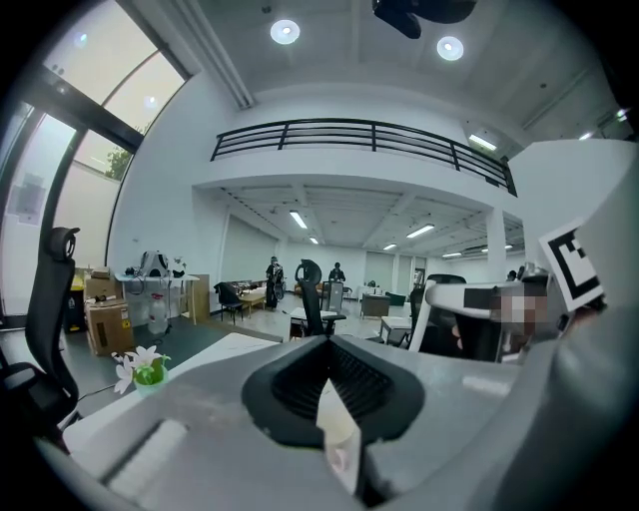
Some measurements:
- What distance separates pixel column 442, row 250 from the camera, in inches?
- about 170.5in
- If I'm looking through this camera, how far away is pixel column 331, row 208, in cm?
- about 331.4cm
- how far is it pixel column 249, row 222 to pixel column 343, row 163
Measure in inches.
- about 126.6in
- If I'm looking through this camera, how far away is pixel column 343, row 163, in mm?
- about 1778mm
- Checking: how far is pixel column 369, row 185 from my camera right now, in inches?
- about 75.8in
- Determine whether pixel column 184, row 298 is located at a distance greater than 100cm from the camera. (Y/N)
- Y
